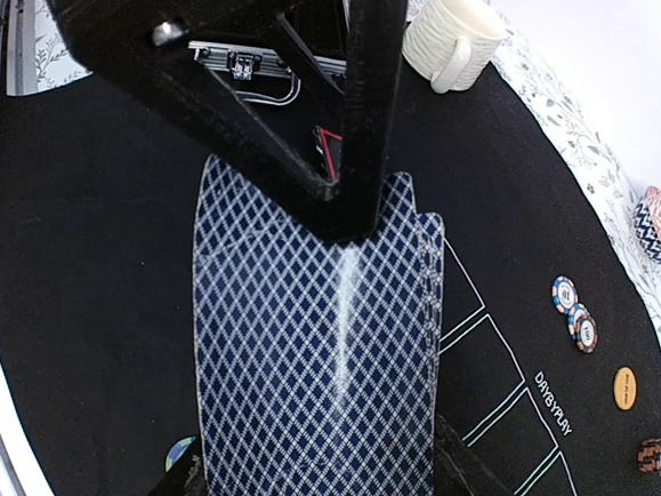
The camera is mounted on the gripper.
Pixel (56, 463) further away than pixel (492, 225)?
No.
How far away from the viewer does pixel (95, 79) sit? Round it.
The depth is 11 in.
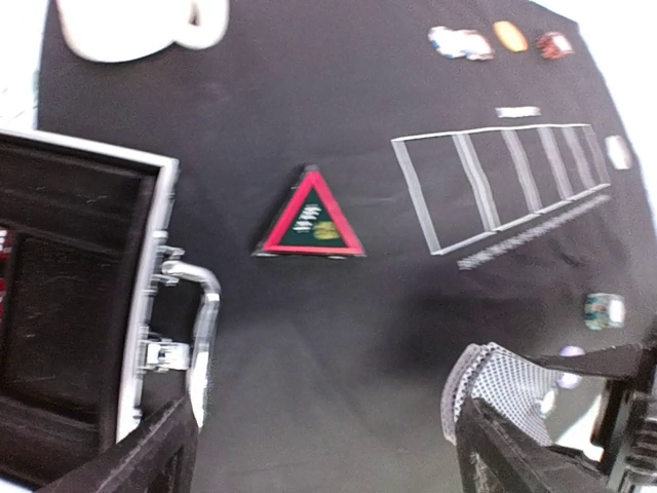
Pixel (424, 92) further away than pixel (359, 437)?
Yes.
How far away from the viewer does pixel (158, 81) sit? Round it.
The depth is 8 in.
